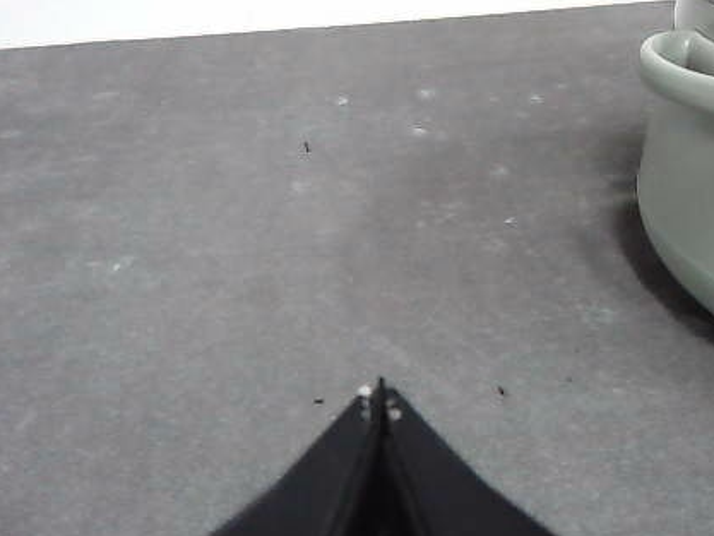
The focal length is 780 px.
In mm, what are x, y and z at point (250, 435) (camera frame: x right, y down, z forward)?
(-40, 64, 296)

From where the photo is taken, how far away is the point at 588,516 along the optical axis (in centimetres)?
25.6

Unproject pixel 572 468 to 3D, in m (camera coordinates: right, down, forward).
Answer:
(0.076, 0.071, 0.273)

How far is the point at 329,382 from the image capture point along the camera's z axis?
1.048 ft

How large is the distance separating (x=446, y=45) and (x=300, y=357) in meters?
0.435

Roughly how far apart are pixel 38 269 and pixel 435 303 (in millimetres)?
206

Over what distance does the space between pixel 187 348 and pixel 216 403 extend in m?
0.041

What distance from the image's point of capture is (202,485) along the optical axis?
27.8 centimetres

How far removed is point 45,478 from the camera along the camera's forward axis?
28.6 cm

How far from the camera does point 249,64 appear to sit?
2.212 feet

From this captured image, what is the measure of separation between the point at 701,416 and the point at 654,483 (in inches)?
1.61

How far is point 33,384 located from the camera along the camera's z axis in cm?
32.9

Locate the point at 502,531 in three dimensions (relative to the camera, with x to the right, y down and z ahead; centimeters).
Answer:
(1.6, 2.8, 8.4)

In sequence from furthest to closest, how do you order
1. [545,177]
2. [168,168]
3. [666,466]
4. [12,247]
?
[168,168], [545,177], [12,247], [666,466]

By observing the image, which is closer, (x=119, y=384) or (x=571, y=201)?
(x=119, y=384)

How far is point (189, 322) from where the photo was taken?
14.15 inches

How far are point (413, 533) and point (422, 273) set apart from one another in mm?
296

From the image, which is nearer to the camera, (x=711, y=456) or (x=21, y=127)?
(x=711, y=456)

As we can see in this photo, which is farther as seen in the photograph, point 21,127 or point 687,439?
point 21,127

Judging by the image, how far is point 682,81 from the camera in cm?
25.1

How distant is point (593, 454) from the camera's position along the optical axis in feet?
0.912

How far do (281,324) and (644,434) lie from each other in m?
0.160

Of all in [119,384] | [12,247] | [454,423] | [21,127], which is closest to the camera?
[454,423]
